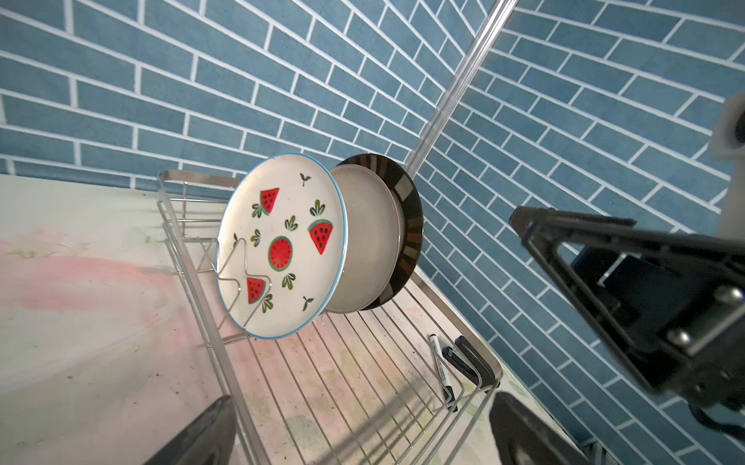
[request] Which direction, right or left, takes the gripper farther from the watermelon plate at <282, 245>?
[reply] Right.
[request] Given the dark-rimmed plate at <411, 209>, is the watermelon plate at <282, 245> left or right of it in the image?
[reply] Left.
